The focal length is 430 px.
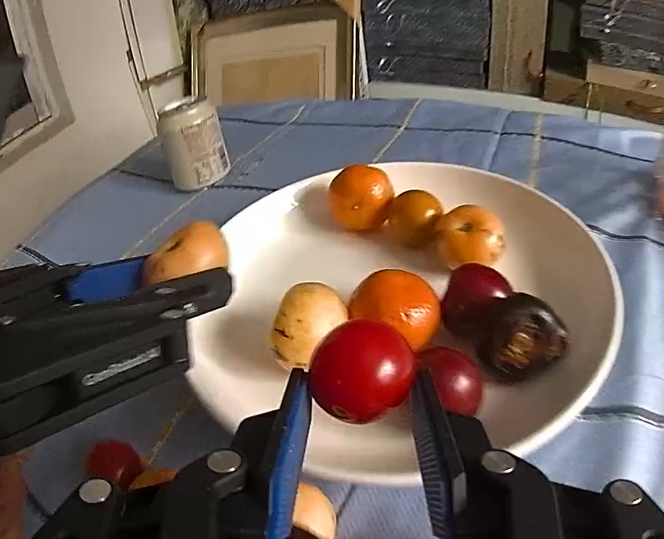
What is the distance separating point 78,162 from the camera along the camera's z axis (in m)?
1.188

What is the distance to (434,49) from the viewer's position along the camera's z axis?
1143mm

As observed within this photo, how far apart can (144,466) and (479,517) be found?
19.6cm

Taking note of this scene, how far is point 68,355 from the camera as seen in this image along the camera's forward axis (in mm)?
93

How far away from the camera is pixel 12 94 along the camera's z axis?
980mm

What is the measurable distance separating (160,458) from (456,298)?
0.590 ft

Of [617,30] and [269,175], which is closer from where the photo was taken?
[269,175]

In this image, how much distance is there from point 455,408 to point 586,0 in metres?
1.201

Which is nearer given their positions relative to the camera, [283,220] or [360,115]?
[283,220]

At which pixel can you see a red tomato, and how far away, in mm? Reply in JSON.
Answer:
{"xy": [362, 372], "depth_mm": 111}

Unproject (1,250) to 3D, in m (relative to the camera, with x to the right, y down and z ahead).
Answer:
(-0.999, -0.063, 1.002)

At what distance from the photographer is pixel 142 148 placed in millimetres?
548

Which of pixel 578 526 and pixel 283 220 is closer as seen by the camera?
pixel 578 526

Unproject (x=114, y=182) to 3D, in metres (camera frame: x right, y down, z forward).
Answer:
(-0.271, -0.108, 0.475)

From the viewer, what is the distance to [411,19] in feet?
3.640

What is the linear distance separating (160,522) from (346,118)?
51.8cm

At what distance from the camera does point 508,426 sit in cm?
16.5

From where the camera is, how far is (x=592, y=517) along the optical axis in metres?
0.059
